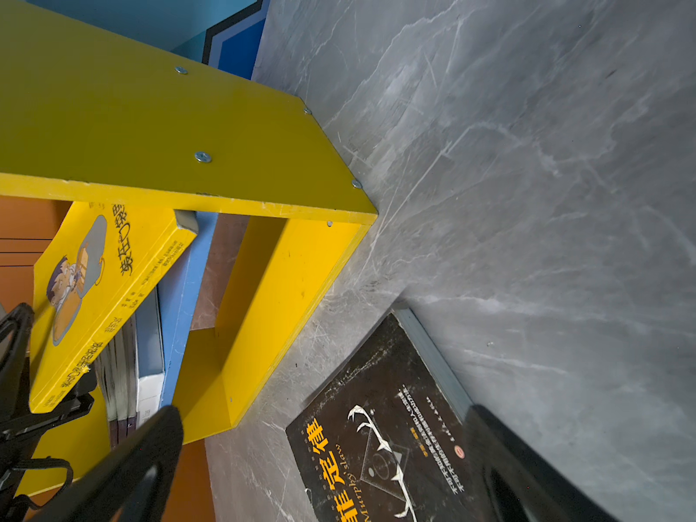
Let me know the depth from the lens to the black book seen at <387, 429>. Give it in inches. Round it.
9 in
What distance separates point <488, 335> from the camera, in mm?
186 mm
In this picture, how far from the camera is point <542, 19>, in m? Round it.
0.16 m
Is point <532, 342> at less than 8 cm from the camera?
Nope
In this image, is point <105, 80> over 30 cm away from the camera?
Nope
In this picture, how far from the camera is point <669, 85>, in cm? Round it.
13 cm
